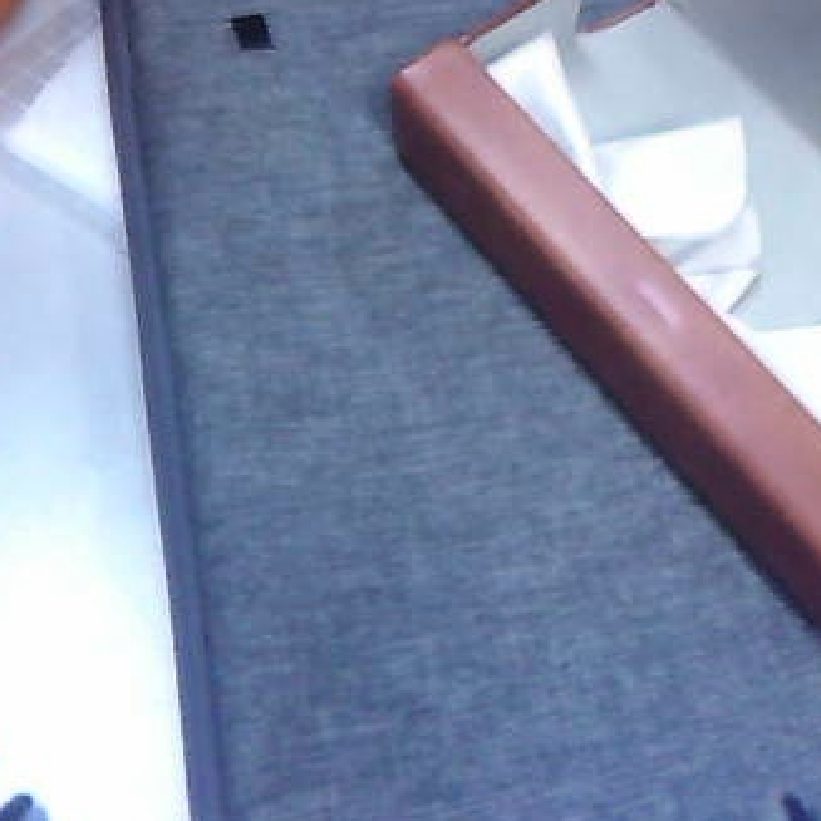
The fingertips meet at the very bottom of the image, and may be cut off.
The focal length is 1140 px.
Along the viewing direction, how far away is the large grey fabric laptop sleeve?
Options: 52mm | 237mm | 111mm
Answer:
237mm
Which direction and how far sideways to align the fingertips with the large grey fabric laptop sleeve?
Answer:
6mm to the right
